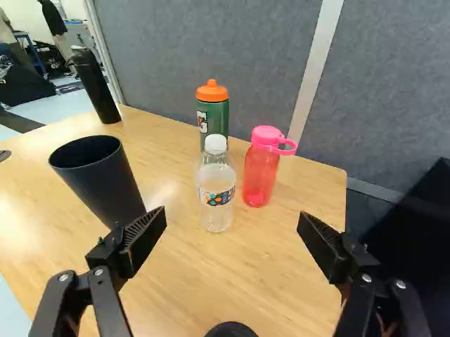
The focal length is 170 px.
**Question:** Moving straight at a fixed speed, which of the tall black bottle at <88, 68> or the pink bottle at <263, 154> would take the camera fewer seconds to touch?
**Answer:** the pink bottle

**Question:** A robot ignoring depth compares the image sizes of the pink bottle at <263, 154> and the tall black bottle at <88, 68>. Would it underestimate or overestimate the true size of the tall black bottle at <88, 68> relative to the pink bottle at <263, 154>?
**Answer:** underestimate

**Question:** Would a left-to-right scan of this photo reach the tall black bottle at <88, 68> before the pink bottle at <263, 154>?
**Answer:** yes

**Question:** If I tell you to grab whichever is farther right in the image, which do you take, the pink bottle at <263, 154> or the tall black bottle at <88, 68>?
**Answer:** the pink bottle

